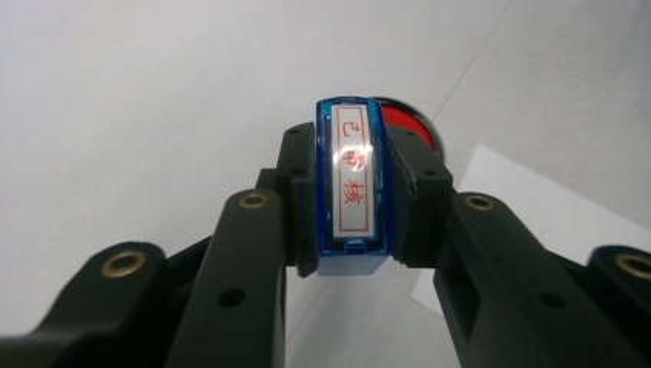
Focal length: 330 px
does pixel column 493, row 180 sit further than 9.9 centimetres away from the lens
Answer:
Yes
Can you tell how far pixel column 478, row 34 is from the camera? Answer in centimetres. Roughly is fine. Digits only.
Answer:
25
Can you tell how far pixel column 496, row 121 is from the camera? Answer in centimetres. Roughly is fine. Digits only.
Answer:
21
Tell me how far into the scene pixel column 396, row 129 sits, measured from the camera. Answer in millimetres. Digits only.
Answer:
113
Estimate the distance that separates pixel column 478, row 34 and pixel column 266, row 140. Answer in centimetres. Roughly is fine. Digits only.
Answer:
18
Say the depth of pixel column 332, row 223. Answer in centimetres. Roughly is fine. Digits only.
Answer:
10
